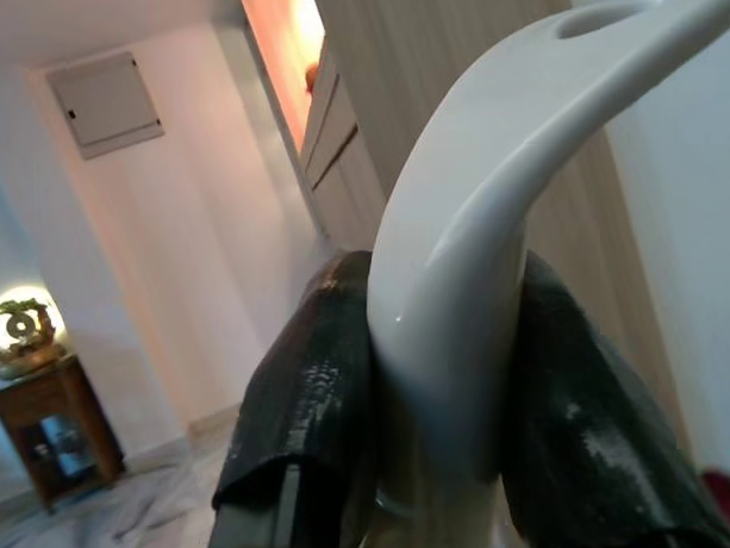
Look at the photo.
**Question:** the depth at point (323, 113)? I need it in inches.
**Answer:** 43.1

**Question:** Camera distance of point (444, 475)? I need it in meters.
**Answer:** 0.068

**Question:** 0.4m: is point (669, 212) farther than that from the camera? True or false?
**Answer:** True

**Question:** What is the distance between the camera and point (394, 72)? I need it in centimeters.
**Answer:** 80.4

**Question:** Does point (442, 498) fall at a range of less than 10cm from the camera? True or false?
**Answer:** True

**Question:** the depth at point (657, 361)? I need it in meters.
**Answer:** 0.960

